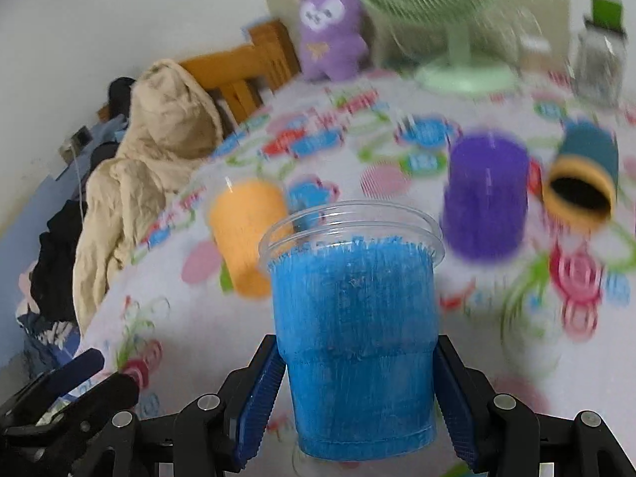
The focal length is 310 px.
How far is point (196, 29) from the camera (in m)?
0.532
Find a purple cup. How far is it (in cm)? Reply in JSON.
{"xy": [484, 211], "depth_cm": 17.6}
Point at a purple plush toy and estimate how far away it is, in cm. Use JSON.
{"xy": [332, 51], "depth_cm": 44.6}
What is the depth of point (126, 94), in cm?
63.6
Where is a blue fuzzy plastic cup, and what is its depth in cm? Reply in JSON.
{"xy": [354, 295], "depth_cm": 9.1}
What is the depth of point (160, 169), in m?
0.580
